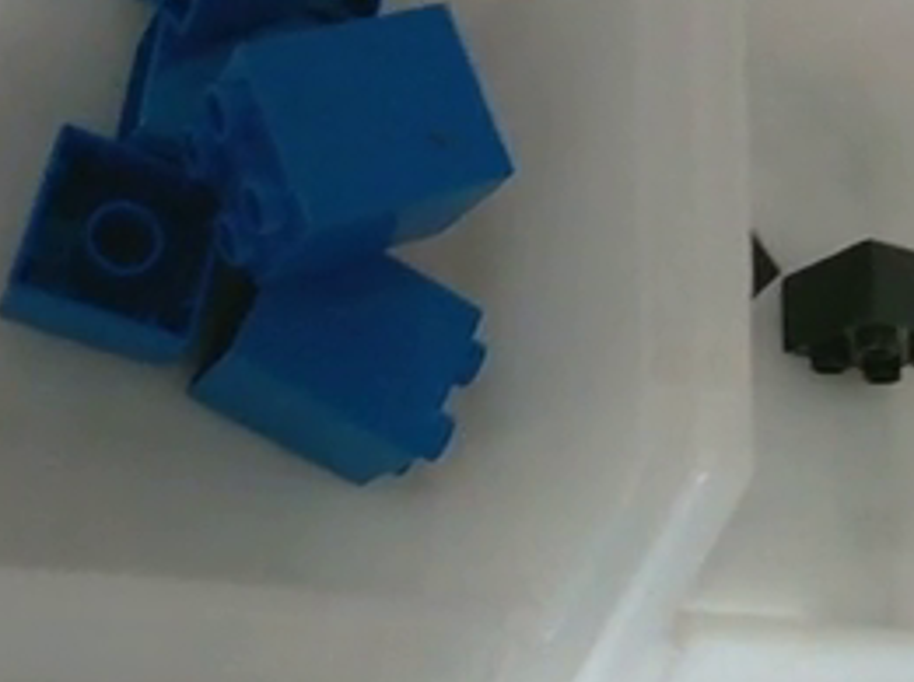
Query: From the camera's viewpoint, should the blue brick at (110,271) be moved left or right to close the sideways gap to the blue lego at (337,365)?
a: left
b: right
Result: b
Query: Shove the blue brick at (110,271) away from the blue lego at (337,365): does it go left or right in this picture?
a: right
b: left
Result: b
